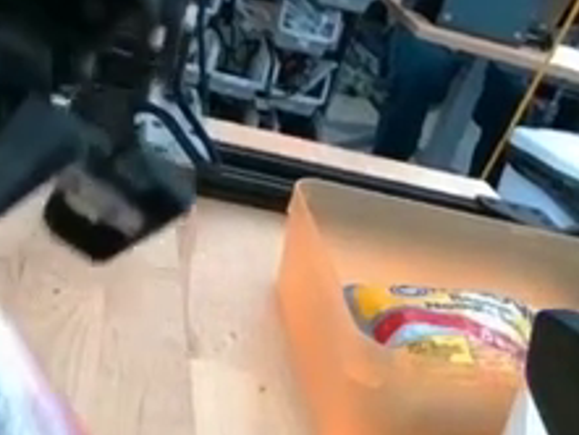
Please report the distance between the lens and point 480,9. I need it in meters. Depth: 2.219 m.
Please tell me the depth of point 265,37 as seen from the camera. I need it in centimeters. Approximately 221.2 cm.
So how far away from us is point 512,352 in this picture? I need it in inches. Maybe 18.2 in.
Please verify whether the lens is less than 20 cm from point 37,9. no
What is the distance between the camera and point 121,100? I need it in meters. Point 121,100 sits about 0.590 m away.
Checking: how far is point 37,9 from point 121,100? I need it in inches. I'd say 12.7 in.
